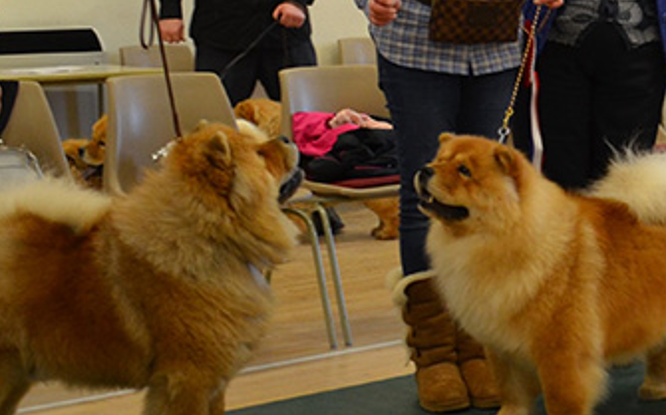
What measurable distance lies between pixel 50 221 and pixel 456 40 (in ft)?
3.35

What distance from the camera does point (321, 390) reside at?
3.54 meters

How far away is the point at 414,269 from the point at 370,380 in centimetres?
41

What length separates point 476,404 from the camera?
330 centimetres

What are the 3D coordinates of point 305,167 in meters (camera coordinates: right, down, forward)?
(-0.09, -0.13, 4.19)

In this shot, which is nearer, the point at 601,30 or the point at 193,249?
the point at 193,249

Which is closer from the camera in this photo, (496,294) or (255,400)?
(496,294)

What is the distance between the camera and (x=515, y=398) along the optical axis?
3057 mm

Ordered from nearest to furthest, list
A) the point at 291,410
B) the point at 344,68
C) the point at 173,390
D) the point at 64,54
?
the point at 173,390
the point at 291,410
the point at 344,68
the point at 64,54

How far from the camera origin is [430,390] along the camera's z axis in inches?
129

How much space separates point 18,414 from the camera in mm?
3406

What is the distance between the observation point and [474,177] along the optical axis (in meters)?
2.81

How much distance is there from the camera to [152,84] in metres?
4.15

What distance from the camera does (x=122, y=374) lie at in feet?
9.06

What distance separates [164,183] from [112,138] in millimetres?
1254

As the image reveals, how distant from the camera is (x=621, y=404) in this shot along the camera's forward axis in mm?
3280

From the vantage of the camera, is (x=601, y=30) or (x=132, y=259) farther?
(x=601, y=30)

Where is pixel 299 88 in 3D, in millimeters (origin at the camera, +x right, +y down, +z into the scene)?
(-111, -397, 4400)

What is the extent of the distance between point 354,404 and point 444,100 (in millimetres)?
803

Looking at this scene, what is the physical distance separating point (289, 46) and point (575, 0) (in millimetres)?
2230

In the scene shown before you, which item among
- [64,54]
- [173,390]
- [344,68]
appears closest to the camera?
[173,390]

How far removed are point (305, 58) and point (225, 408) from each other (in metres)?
2.43

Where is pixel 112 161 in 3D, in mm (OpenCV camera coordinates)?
(-647, -138, 3980)
